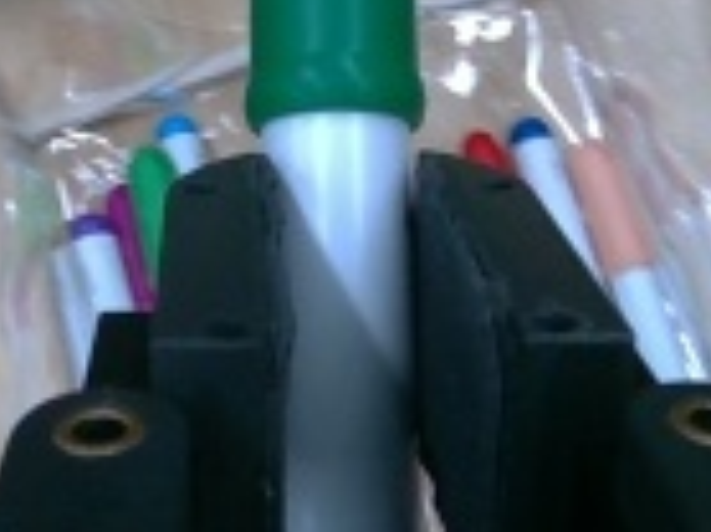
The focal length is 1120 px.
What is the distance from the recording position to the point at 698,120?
38.5 centimetres

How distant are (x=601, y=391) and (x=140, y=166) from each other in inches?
11.39

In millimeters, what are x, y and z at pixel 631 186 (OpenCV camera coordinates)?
(90, -27, 378)

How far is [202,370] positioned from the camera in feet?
0.248

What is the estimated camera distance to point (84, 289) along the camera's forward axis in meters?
0.348

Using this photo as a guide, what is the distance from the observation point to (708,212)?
37.6cm

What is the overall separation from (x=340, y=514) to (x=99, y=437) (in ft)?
0.096

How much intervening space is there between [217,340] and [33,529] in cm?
1.9

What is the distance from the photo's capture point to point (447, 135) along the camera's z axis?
15.09 inches

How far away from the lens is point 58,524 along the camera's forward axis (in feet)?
0.204

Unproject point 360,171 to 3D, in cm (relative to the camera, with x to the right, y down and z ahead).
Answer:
(0.0, -0.9, 10.5)

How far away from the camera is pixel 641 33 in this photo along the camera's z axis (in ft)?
1.295

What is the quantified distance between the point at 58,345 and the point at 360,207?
0.275m

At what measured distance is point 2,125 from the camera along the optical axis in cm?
37.7

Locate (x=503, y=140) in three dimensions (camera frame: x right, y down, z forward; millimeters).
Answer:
(49, -43, 383)

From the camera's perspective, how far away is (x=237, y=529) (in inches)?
3.07

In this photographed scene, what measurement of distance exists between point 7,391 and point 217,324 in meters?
0.298

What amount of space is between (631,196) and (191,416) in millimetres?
319
